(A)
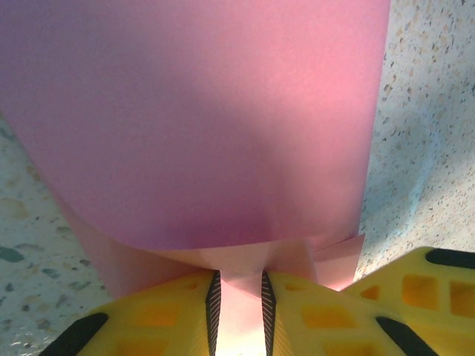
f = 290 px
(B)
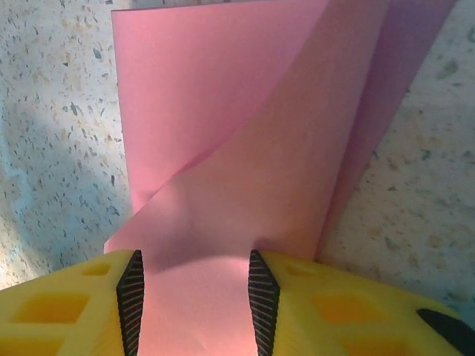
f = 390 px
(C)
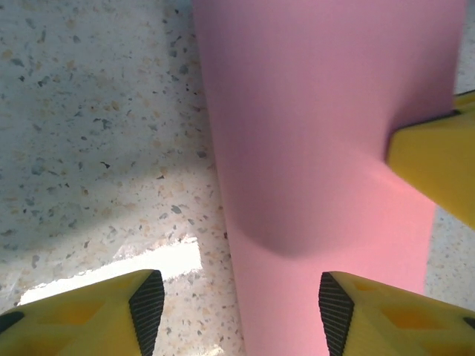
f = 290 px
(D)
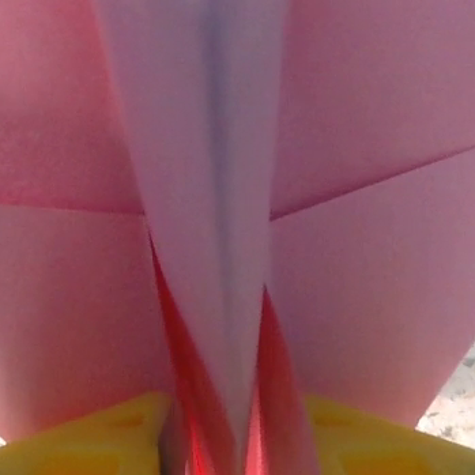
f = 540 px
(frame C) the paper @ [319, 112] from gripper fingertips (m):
0.059
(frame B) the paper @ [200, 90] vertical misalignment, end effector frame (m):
up 0.038
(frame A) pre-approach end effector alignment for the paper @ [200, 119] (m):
left 0.010, up 0.054
